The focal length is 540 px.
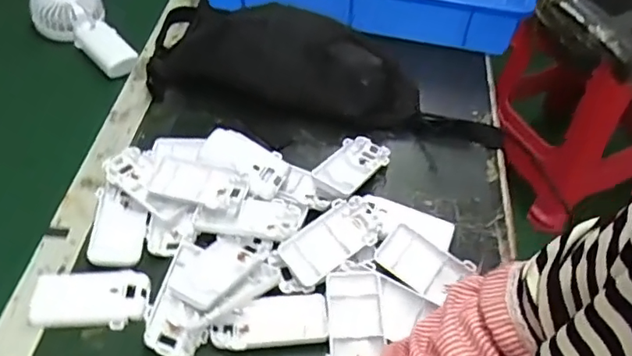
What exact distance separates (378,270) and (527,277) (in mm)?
148

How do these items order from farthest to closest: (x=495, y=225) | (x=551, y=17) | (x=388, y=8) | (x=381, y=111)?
(x=551, y=17) > (x=388, y=8) > (x=381, y=111) > (x=495, y=225)

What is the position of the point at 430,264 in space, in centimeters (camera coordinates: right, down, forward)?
(10.1, 7.6, 48.0)

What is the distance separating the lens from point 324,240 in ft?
1.570

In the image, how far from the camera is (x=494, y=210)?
54.2cm

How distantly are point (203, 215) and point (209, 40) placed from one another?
0.209 m

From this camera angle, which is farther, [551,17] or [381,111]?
[551,17]

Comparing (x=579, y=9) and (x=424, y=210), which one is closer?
(x=424, y=210)

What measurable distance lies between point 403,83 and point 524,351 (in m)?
0.357

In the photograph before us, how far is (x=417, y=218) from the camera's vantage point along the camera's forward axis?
51.6 centimetres

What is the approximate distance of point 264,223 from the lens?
0.504m

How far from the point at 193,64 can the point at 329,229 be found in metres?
0.249

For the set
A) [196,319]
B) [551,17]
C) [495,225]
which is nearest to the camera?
[196,319]

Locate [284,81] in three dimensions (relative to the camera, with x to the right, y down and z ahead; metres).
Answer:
(-0.035, -0.107, 0.600)

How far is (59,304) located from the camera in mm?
452

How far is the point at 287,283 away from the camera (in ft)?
1.535

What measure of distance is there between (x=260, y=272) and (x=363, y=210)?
0.110m

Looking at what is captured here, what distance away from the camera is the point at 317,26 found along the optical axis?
0.610 meters

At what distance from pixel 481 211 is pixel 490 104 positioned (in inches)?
6.62

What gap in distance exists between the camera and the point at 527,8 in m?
0.628

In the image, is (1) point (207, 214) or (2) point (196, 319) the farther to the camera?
(1) point (207, 214)

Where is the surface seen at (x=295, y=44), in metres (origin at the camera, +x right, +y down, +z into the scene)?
(-0.023, -0.148, 0.604)

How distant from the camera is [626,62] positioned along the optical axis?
1082 mm
